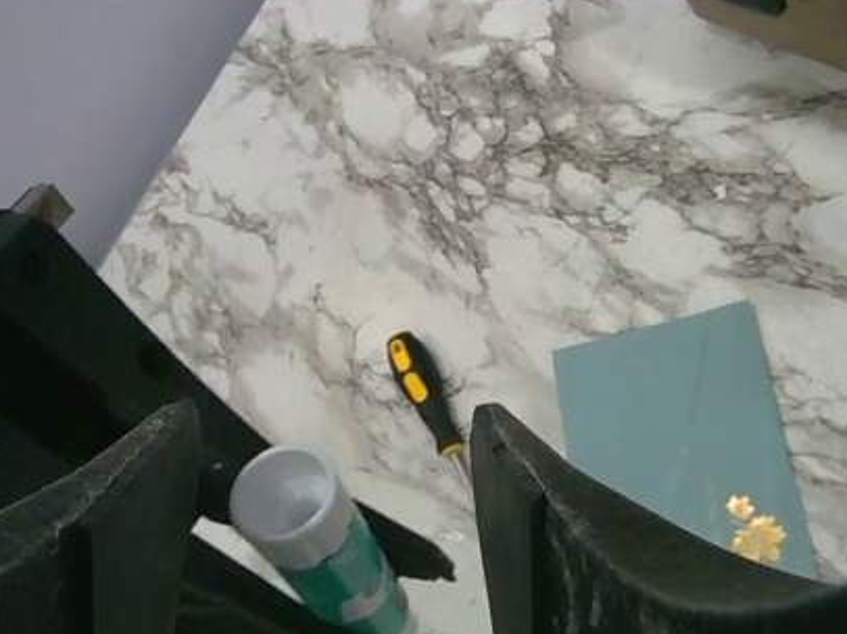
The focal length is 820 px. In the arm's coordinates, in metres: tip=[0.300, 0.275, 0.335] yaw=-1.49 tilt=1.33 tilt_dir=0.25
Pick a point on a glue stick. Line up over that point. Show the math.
Glue stick: at (291, 507)
Going straight down, the gripper lands at: (726, 570)
Offset right in the picture ≈ -0.012 m
Offset up in the picture ≈ -0.013 m, ignoring height (the point only appears above the landing spot because of the viewpoint)
Picture right, in the arm's axes = (cos(yaw), sin(yaw)) = (cos(-1.49), sin(-1.49)) = (0.081, -0.997)
Picture up, in the arm's axes = (-sin(yaw), cos(yaw)) = (0.997, 0.081)
Move = offset right × picture right + offset up × picture up = -0.012 × (0.081, -0.997) + (-0.013) × (0.997, 0.081) = (-0.014, 0.011) m
New position = tip + move = (0.300, 0.275) + (-0.014, 0.011) = (0.286, 0.286) m
Distance to move = √((-0.014)² + 0.011²) = 0.018 m
Lined up before moving (within 0.02 m)? 0.018 < 0.02, so yes
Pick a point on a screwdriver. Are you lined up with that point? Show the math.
Screwdriver: at (412, 361)
Going straight down, the gripper lands at: (726, 570)
Offset right in the picture ≈ -0.156 m
Offset up in the picture ≈ 0.133 m
Picture right, in the arm's axes = (cos(yaw), sin(yaw)) = (cos(-1.49), sin(-1.49)) = (0.081, -0.997)
Picture up, in the arm's axes = (-sin(yaw), cos(yaw)) = (0.997, 0.081)
Move = offset right × picture right + offset up × picture up = -0.156 × (0.081, -0.997) + 0.133 × (0.997, 0.081) = (0.120, 0.166) m
New position = tip + move = (0.300, 0.275) + (0.120, 0.166) = (0.420, 0.441) m
Distance to move = √(0.120² + 0.166²) = 0.205 m
Lined up (within 0.02 m)? 0.205 ≥ 0.02, so no
